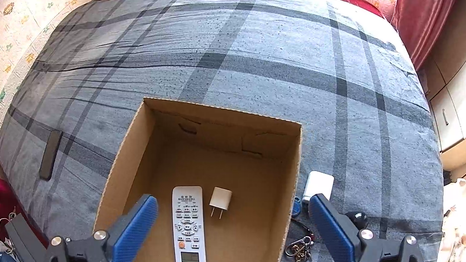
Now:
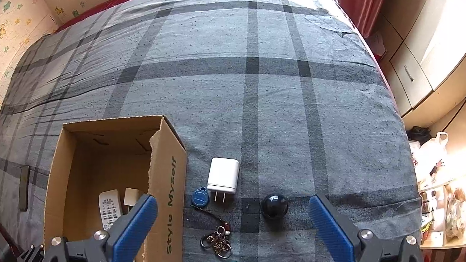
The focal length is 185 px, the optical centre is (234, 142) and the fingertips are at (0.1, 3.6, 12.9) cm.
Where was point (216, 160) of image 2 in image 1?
[316, 174]
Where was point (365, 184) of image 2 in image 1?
[412, 213]
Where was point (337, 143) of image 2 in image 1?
[399, 175]
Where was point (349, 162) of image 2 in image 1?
[405, 192]
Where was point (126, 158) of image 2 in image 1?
[211, 152]
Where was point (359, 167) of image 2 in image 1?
[410, 199]
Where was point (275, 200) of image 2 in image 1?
[360, 217]
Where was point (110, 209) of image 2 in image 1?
[188, 207]
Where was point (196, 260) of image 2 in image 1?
out of view
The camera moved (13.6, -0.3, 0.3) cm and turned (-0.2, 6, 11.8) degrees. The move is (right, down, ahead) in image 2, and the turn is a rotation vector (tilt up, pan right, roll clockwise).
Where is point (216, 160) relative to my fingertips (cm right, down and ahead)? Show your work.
Match in image 1: (316, 174)
Lens distortion: too large to triangulate
Depth ≈ 27.7 cm
Right of the camera = (x - centre x) · depth / focal length = (216 - 234) · 27.7 / 185 = -2.7 cm
Down from the camera = (y - centre y) · depth / focal length = (160 - 142) · 27.7 / 185 = 2.7 cm
Offset = (right, down, depth) - fingertips = (-2.7, 2.7, 27.7) - (0.1, 3.6, 12.9) = (-2.8, -0.9, 14.8) cm
Between the fingers? no
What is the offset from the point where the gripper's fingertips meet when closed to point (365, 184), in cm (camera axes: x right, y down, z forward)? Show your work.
Match in image 1: (412, 213)
Lens distortion: too large to triangulate
Depth ≈ 25.6 cm
Right of the camera ≈ 22.8 cm
Down from the camera ≈ 7.4 cm
Offset = (right, down, depth) - fingertips = (22.8, 7.4, 25.6) - (0.1, 3.6, 12.9) = (22.7, 3.8, 12.7) cm
Between the fingers? no
